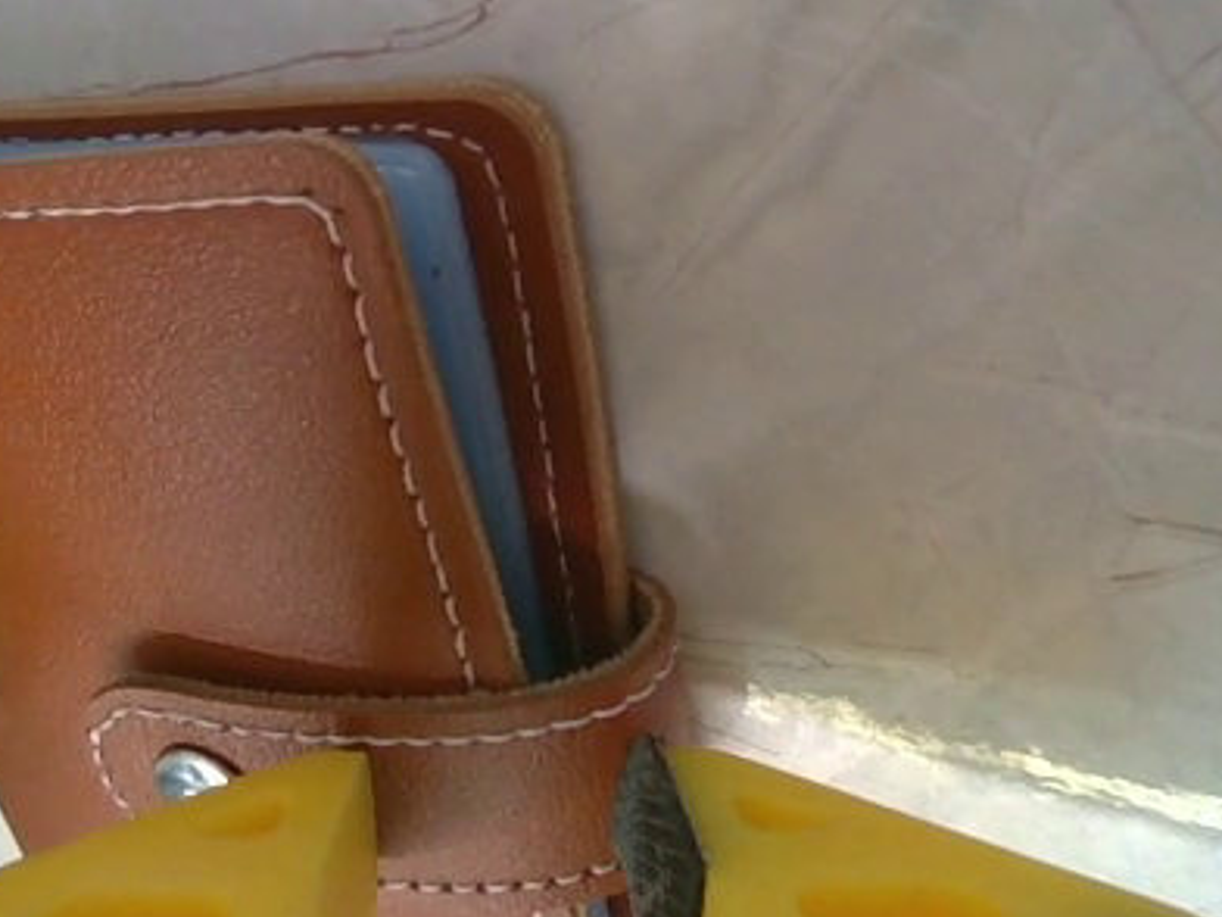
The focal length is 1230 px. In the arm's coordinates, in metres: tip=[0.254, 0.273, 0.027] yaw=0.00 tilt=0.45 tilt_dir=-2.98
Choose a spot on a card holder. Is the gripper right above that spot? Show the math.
Card holder: at (116, 394)
Going straight down, the gripper lands at: (506, 812)
Offset right in the picture ≈ -0.027 m
Offset up in the picture ≈ 0.033 m
Picture right, in the arm's axes = (cos(yaw), sin(yaw)) = (cos(0.00), sin(0.00)) = (1.000, 0.000)
Picture up, in the arm's axes = (-sin(yaw), cos(yaw)) = (0.000, 1.000)
Move = offset right × picture right + offset up × picture up = -0.027 × (1.000, 0.000) + 0.033 × (0.000, 1.000) = (-0.027, 0.033) m
New position = tip + move = (0.254, 0.273) + (-0.027, 0.033) = (0.227, 0.306) m
Length of the move = √((-0.027)² + 0.033²) = 0.043 m
Lined up (within 0.02 m)? 0.043 ≥ 0.02, so no
